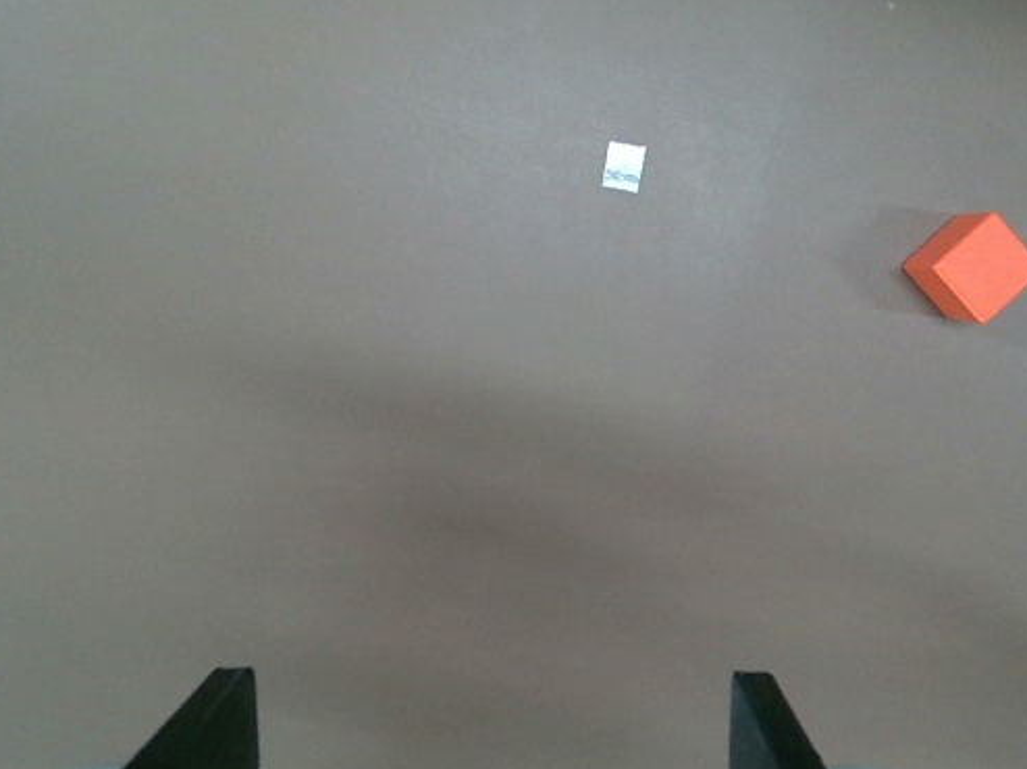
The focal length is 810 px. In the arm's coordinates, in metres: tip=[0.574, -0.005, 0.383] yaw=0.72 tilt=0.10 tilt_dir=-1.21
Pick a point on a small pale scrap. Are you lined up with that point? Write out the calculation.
Small pale scrap: at (620, 156)
Going straight down, the gripper lands at: (552, 371)
Offset right in the image ≈ 0.047 m
Offset up in the image ≈ 0.141 m
Image right, in the arm's axes = (cos(yaw), sin(yaw)) = (cos(0.72), sin(0.72)) = (0.752, 0.659)
Image up, in the arm's axes = (-sin(yaw), cos(yaw)) = (-0.659, 0.752)
Move = offset right × image right + offset up × image up = 0.047 × (0.752, 0.659) + 0.141 × (-0.659, 0.752) = (-0.058, 0.137) m
Target = tip + move = (0.574, -0.005) + (-0.058, 0.137) = (0.516, 0.132) m
Distance to move = √((-0.058)² + 0.137²) = 0.149 m
Lined up (within 0.02 m)? 0.149 ≥ 0.02, so no
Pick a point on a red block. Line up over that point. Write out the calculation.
Red block: at (971, 267)
Going straight down, the gripper lands at: (552, 371)
Offset right in the image ≈ 0.257 m
Offset up in the image ≈ 0.067 m
Image right, in the arm's axes = (cos(yaw), sin(yaw)) = (cos(0.72), sin(0.72)) = (0.752, 0.659)
Image up, in the arm's axes = (-sin(yaw), cos(yaw)) = (-0.659, 0.752)
Move = offset right × image right + offset up × image up = 0.257 × (0.752, 0.659) + 0.067 × (-0.659, 0.752) = (0.149, 0.220) m
Target = tip + move = (0.574, -0.005) + (0.149, 0.220) = (0.723, 0.215) m
Distance to move = √(0.149² + 0.220²) = 0.266 m
Lined up before moving (within 0.02 m)? 0.266 ≥ 0.02, so no
